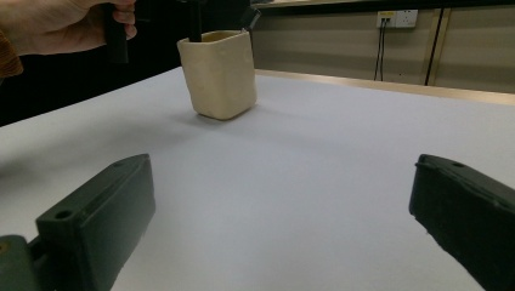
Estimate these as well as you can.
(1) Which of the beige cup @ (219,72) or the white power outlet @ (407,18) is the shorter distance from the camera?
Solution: The beige cup.
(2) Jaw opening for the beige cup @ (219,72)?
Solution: 3.8 in.
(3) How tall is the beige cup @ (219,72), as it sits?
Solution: 4.3 in.
